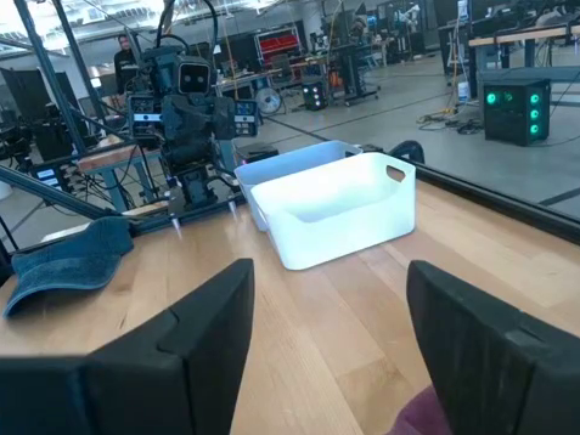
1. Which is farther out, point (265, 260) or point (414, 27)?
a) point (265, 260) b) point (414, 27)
b
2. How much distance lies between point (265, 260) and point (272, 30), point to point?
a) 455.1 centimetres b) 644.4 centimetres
a
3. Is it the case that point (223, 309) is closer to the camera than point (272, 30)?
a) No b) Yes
b
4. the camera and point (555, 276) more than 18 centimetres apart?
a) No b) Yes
b
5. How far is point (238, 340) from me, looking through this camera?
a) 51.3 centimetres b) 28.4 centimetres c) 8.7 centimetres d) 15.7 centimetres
c
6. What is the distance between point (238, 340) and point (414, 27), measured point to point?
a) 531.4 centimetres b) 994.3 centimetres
a
